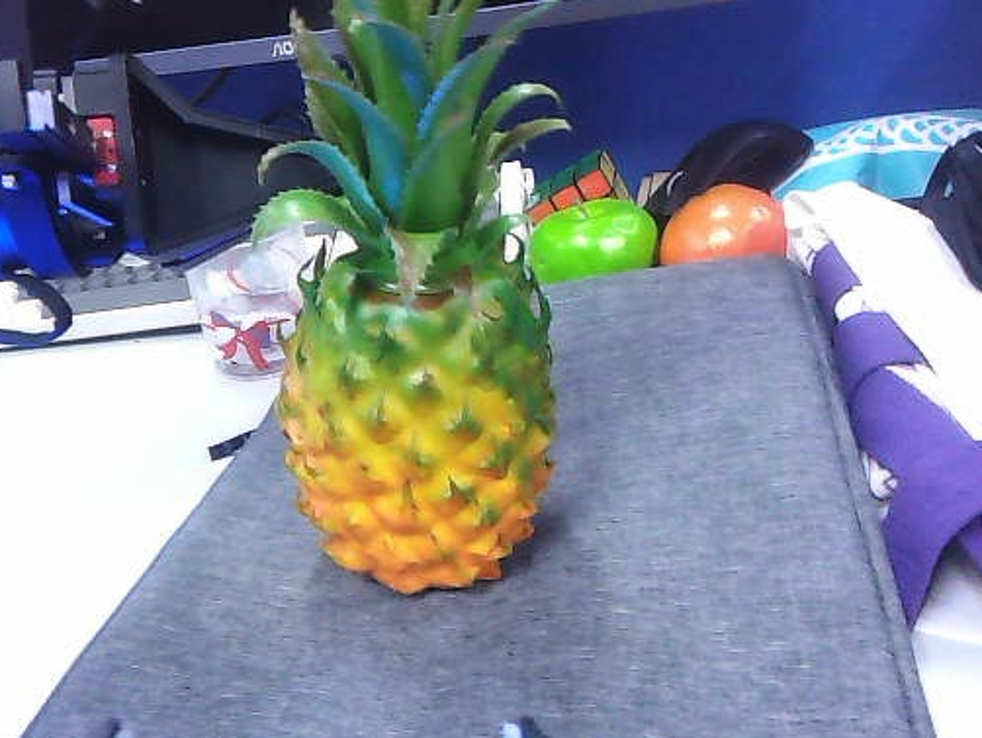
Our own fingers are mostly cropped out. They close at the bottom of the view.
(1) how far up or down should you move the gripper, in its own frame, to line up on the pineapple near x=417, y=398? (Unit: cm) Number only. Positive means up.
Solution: -6.7
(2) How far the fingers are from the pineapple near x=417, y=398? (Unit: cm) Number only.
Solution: 18.6
